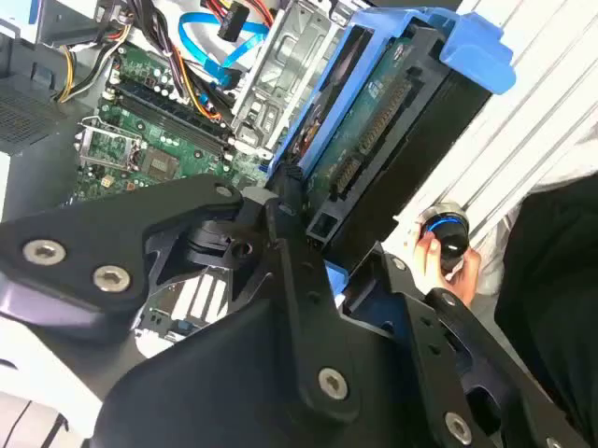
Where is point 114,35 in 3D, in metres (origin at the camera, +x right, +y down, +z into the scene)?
(-0.190, -0.194, 0.381)

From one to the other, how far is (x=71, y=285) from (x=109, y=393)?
19mm

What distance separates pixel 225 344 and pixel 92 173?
0.500 metres

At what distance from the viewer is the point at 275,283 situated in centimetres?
8.7

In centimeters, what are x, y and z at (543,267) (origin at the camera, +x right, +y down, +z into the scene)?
(48.5, 8.9, 72.4)

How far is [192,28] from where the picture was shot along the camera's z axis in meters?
0.414

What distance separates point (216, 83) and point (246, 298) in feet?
1.102

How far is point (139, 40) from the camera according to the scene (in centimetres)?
41.1

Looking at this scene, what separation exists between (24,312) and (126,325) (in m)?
0.016

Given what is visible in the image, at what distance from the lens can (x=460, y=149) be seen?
0.483m

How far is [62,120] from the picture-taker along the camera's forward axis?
0.406 meters

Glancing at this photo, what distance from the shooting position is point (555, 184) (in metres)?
0.735

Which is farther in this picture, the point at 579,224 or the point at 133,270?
the point at 579,224

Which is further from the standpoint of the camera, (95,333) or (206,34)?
(206,34)

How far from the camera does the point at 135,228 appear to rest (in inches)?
3.09
